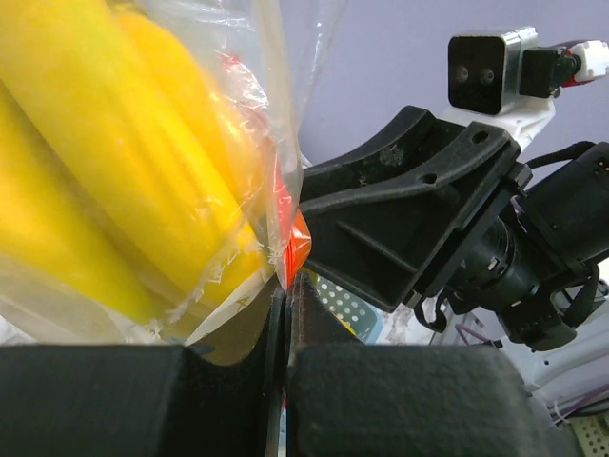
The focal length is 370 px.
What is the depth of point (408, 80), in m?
0.727
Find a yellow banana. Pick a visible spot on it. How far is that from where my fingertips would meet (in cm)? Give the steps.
Where the fingertips would meet: pixel (289, 280), depth ≈ 14.9 cm
Yellow banana: pixel (74, 71), depth ≈ 10.0 cm
Forward = object depth - fingertip depth = 10.0 - 14.9 = -4.9 cm
Right of the fingertips ≈ -5.6 cm
Down from the fingertips ≈ -6.2 cm
Straight-line distance = √(forward² + right² + down²) = √((-4.9)² + (-5.6)² + (-6.2)²) = 9.7 cm
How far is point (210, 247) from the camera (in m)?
0.122
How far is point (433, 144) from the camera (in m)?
0.207
